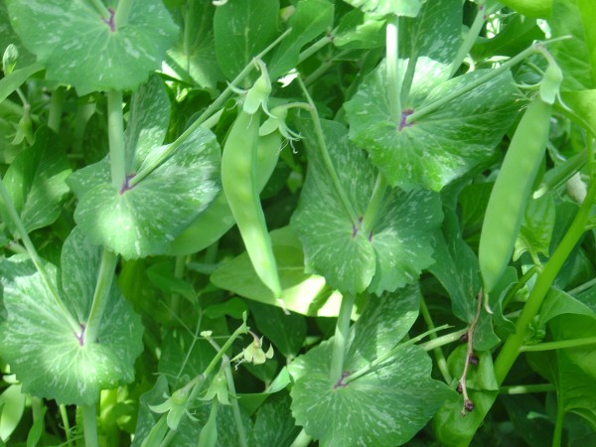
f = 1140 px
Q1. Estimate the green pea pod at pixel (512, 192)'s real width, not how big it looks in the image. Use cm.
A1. 1.2 centimeters.

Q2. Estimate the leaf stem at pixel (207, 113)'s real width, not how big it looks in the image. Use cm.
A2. 0.3 centimeters.

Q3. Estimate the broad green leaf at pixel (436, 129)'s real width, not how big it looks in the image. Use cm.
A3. 4.9 centimeters.

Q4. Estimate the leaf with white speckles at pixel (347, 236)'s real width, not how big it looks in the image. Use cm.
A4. 5.5 centimeters.

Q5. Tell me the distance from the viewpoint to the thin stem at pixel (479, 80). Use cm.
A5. 40.4 centimeters.

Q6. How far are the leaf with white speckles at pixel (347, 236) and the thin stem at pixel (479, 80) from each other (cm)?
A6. 8.1 centimeters.

